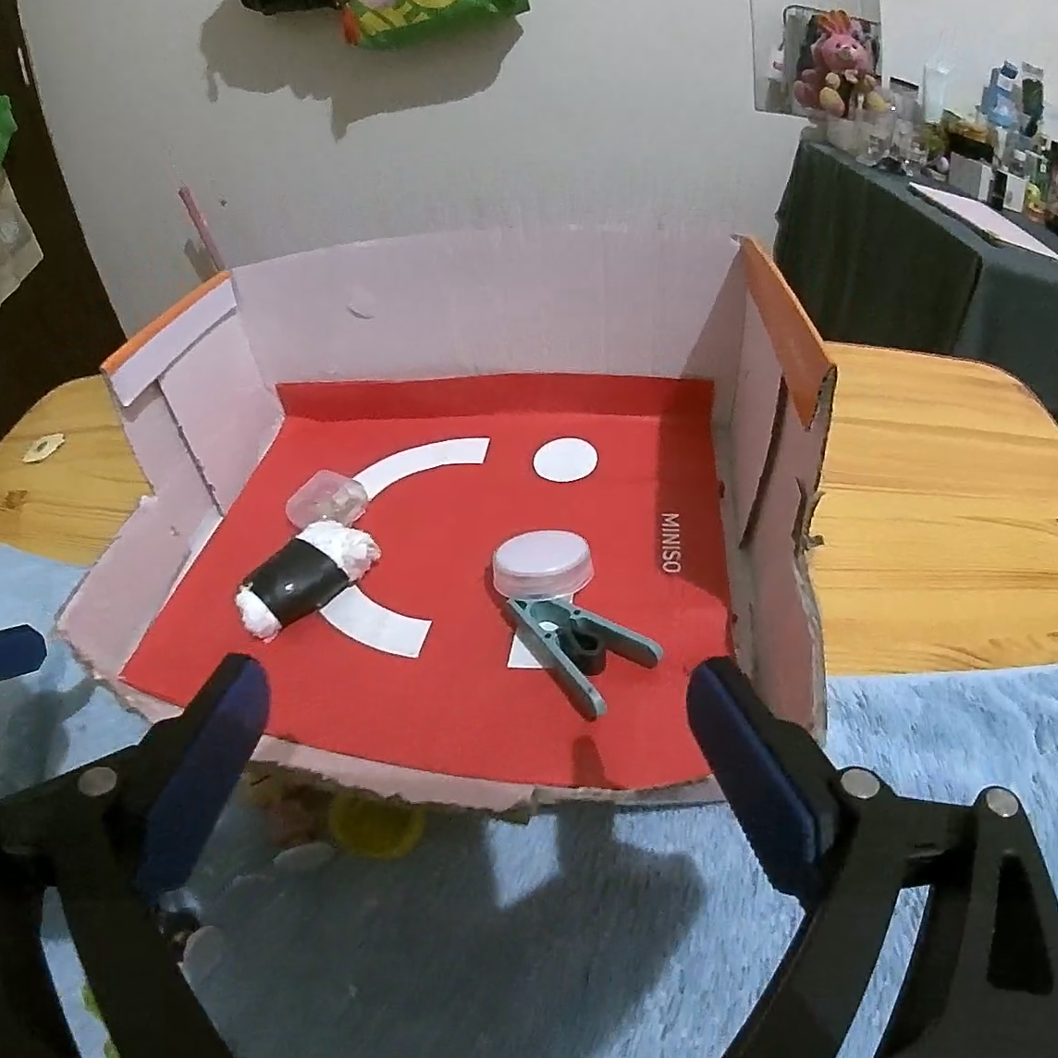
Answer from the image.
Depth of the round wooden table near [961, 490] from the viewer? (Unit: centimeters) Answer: 23.1 centimeters
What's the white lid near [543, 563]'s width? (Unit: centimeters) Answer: 3.9 centimeters
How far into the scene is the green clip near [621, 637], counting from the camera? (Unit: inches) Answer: 7.5 inches
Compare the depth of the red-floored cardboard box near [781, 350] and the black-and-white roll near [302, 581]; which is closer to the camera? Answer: the red-floored cardboard box
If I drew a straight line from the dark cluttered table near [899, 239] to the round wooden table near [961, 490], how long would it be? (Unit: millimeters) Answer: 556 millimeters
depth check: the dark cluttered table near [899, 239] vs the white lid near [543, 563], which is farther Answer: the dark cluttered table
